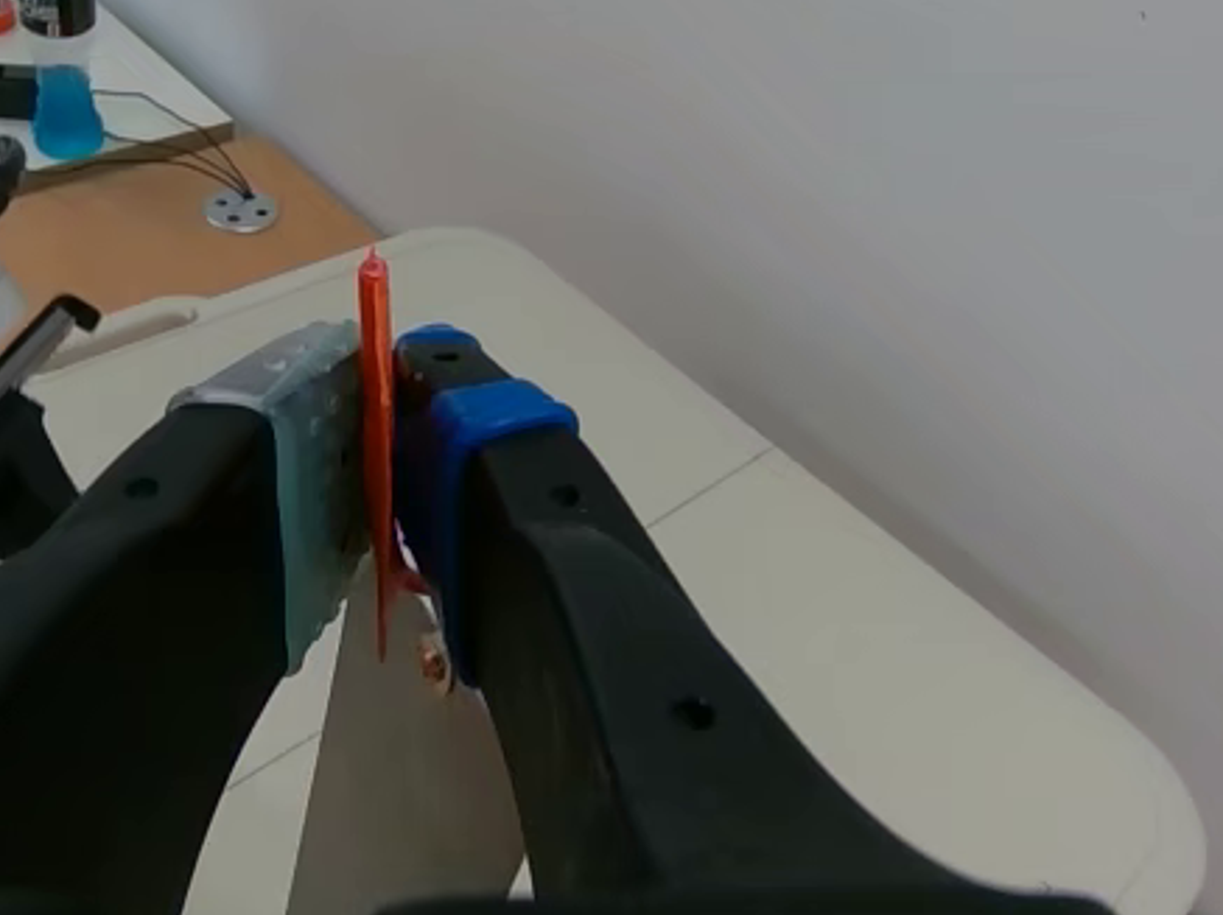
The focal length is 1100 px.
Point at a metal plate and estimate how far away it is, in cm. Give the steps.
Location: (236, 211)
Edge pixels: (205, 209), (277, 216)
Span in the image = √((277 - 205)² + (216 - 209)²) = 72 px
Real span ≈ 7.2 cm
Distance from the camera = focal length × real span / span in the image = 1100 × 7.2 / 72 = 110.0 cm
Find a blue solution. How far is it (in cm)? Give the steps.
Location: (68, 124)
Edge pixels: (68, 65), (68, 158)
Span in the image = 158 - 65 = 93 px
Real span ≈ 9.1 cm
Distance from the camera = focal length × real span / span in the image = 1100 × 9.1 / 93 = 107.6 cm
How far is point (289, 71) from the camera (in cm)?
113.3
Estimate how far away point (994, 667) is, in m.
0.538
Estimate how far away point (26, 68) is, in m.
1.130
